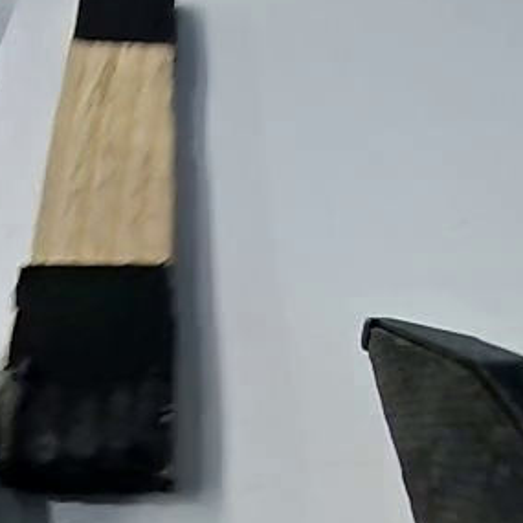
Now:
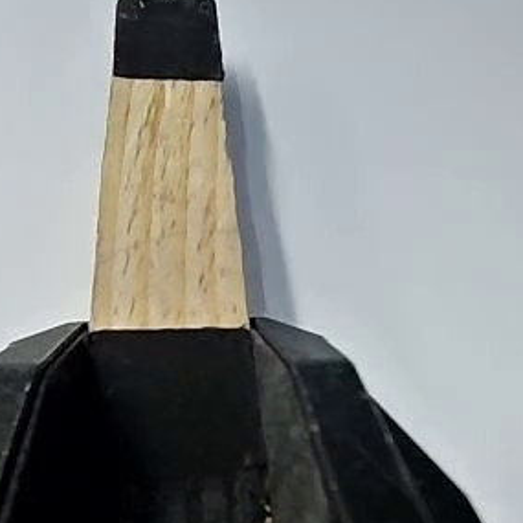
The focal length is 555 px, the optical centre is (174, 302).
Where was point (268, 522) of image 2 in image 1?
on the gripper
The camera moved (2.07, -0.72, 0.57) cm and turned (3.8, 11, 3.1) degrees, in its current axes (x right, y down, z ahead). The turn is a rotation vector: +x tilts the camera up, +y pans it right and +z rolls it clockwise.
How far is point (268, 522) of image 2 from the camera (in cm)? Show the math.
Match in image 1: it moves with the camera, so can't triangulate
Depth ≈ 8.2 cm
